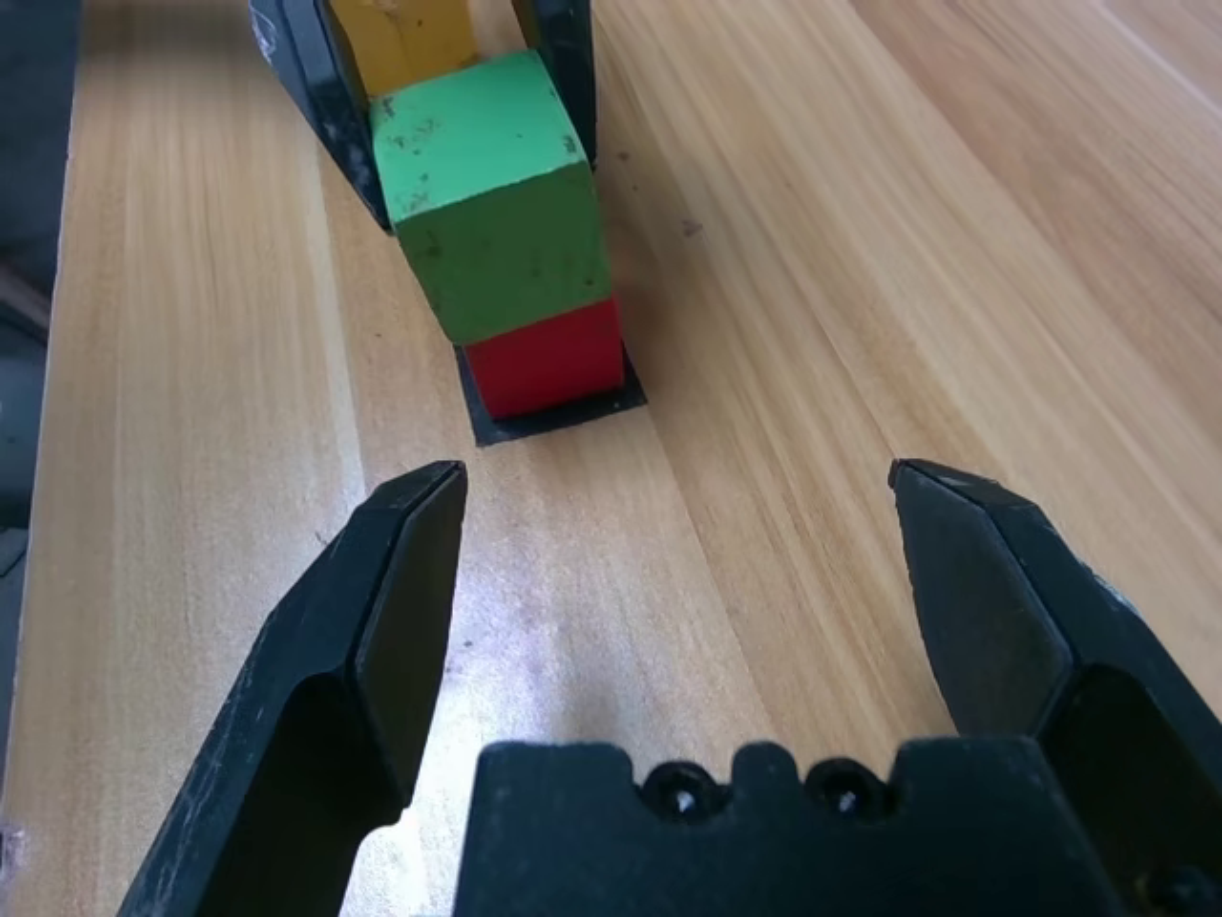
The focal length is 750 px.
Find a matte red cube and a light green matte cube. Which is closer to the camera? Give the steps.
Matte red cube: pixel (566, 358), depth: about 18.8 cm
Light green matte cube: pixel (478, 148), depth: about 14.4 cm
Depths: 14.4 < 18.8
Closer: light green matte cube
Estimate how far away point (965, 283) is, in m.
0.218
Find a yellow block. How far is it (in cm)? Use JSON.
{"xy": [405, 42], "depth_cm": 25.4}
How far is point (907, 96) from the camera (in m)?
0.260
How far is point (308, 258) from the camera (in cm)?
24.1
